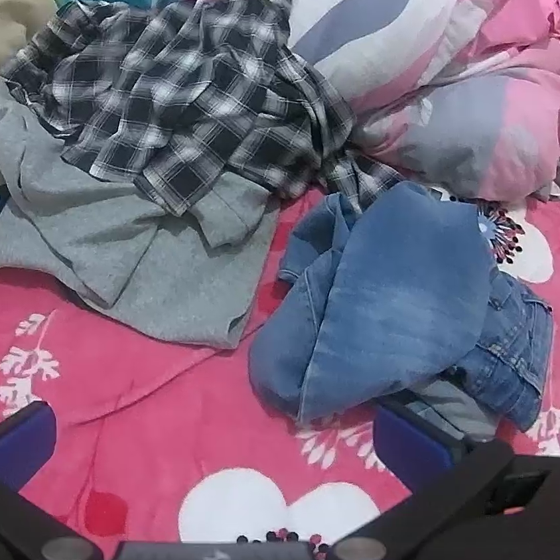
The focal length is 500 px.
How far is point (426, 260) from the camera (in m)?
0.493
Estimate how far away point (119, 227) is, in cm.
55.7
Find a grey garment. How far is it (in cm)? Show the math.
Position in the image: (175, 278)
Edges: (4, 178), (257, 281)
Size in pixels = sqrt((257 - 4)**2 + (281 - 178)**2) = 273 px
Actual size ~ 32.3 cm
Depth = focal length * actual size / size in pixels = 500 * 32.3 / 273 = 59.2 cm
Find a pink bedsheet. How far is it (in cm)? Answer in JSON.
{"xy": [168, 449], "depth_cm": 49.0}
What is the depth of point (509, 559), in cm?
5.3
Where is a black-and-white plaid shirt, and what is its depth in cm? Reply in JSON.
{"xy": [164, 98], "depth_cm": 56.2}
